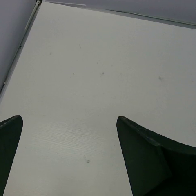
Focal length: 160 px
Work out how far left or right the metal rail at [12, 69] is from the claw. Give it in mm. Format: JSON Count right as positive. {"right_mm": -203}
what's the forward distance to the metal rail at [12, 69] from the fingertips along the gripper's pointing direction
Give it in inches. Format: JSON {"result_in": 12.8}
